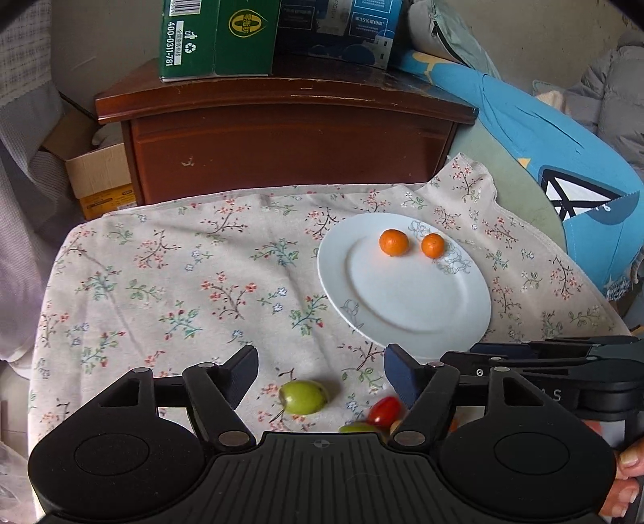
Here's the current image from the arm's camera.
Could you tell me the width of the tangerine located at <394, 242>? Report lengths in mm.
Looks like 35mm.
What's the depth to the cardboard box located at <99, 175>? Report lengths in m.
0.356m from the camera.
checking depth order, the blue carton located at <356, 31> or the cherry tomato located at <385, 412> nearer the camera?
It's the cherry tomato.
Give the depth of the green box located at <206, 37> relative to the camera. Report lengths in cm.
Roughly 19.8cm from the viewpoint.
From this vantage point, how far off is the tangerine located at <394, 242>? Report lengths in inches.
I'd say 12.8in.
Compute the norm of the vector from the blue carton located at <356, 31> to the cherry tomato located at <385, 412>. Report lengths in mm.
About 575mm, straight-line.
